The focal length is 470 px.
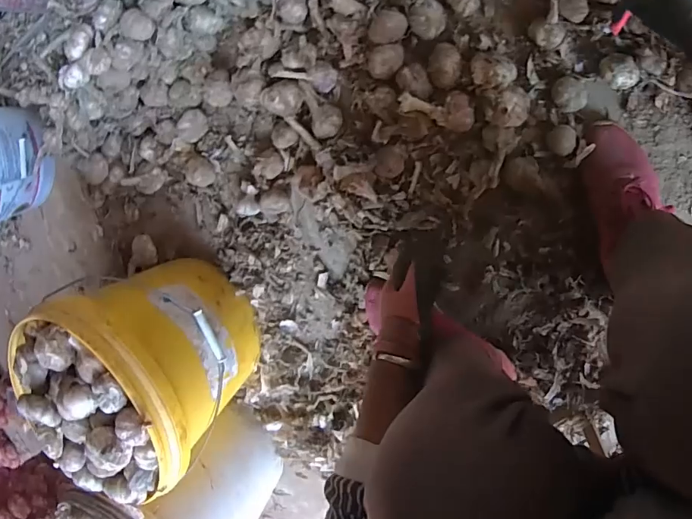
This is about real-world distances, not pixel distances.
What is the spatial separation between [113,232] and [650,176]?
888 mm

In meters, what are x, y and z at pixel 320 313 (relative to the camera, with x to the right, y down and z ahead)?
(-0.040, 0.087, 0.742)

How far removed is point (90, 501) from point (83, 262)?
0.493m

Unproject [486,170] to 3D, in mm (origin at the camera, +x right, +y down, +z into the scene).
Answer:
(182, -116, 580)

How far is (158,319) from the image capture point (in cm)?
56.4

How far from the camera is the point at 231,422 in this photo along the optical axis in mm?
791

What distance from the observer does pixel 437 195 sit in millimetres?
617

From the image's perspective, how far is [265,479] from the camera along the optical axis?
79.3 centimetres

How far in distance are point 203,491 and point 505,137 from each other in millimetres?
672

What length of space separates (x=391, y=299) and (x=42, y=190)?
2.494ft

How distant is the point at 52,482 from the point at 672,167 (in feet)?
4.166

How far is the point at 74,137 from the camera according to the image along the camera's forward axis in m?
0.639

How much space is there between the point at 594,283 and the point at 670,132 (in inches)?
9.51

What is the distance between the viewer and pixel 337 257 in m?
0.701

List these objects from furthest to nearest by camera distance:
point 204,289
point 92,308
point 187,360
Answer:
point 204,289 > point 187,360 > point 92,308

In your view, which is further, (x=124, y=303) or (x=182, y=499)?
(x=182, y=499)

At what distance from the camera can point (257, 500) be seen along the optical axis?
76.8 centimetres

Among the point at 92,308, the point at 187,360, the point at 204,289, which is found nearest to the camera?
the point at 92,308

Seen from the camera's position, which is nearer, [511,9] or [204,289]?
[511,9]

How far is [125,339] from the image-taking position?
1.580 feet

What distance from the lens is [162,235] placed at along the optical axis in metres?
0.779

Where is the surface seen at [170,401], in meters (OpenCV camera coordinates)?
(-0.204, 0.164, 0.495)

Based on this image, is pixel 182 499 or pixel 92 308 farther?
pixel 182 499
